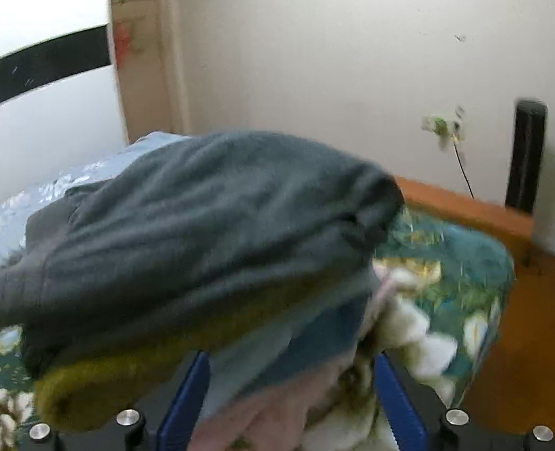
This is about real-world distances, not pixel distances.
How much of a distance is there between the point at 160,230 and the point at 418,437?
162 millimetres

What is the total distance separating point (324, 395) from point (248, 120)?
2.655m

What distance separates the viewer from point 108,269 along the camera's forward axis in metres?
0.152

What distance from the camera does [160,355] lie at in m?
0.160

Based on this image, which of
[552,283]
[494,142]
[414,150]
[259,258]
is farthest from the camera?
[414,150]

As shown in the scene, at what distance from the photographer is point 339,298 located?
24.8cm

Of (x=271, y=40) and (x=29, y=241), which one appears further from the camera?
(x=271, y=40)

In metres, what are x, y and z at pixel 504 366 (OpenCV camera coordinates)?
(0.744, 0.429, 0.769)

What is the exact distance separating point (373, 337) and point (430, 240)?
22.7cm

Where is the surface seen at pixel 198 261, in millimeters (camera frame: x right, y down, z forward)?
(-44, 20, 174)

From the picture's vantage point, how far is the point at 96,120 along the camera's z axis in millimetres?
1627

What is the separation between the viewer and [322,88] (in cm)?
199.2

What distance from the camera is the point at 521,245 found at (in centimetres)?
47.2

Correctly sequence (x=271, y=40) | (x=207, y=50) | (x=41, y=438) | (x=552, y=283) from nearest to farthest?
(x=41, y=438) < (x=552, y=283) < (x=271, y=40) < (x=207, y=50)

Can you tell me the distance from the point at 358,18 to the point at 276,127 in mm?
1120

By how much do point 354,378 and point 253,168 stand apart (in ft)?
0.721

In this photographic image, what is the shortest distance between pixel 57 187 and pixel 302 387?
1.151 meters

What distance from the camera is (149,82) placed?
3125mm

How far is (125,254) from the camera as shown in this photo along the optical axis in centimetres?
16.0

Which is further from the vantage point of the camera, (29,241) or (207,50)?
(207,50)

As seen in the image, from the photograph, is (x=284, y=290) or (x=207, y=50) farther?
(x=207, y=50)

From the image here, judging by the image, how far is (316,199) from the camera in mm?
214

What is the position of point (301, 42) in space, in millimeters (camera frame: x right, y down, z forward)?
(149, -1272, 1934)
